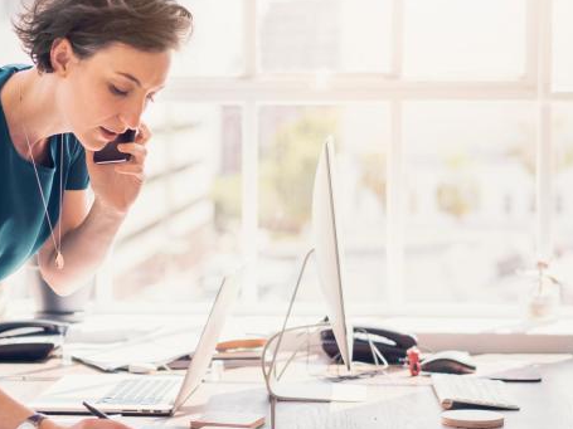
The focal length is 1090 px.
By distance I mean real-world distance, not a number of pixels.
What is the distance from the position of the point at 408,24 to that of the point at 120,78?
5.40ft

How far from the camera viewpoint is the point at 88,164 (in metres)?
2.14

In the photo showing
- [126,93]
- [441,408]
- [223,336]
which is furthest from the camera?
[223,336]

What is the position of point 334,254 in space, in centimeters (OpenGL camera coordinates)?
(9, -7, -203)

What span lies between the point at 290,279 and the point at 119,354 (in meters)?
0.80

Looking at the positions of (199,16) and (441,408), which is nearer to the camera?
(441,408)

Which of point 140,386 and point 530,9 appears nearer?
point 140,386

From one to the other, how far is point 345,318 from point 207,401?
0.37 metres

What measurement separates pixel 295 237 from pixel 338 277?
127cm

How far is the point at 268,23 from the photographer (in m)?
3.27

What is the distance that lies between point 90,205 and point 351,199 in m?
1.14

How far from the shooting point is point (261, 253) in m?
3.30

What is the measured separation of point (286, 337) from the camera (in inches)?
118

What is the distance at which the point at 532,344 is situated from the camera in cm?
301

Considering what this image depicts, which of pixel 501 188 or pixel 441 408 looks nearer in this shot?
pixel 441 408

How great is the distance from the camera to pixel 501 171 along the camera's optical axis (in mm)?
3278

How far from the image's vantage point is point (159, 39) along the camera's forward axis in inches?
70.8

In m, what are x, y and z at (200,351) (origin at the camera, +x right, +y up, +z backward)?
(-0.17, -0.27, -2.12)

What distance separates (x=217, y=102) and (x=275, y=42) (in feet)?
0.83

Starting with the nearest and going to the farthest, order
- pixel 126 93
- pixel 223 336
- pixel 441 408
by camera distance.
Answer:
1. pixel 126 93
2. pixel 441 408
3. pixel 223 336

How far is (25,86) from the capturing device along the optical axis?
190 cm

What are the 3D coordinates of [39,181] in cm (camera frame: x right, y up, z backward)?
(-45, 6, -196)

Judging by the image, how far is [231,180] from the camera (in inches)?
129
